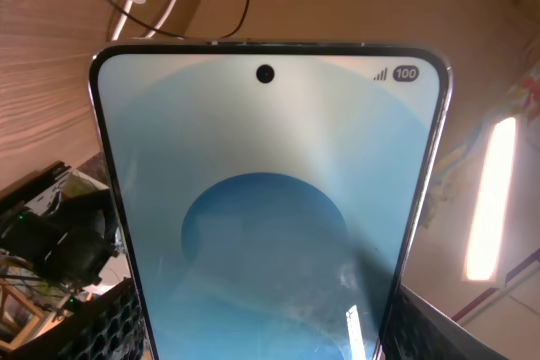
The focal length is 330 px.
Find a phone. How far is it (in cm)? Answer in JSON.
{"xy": [270, 138], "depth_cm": 6.8}
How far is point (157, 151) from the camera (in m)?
0.070
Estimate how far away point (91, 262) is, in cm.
46.7
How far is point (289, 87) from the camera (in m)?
0.064
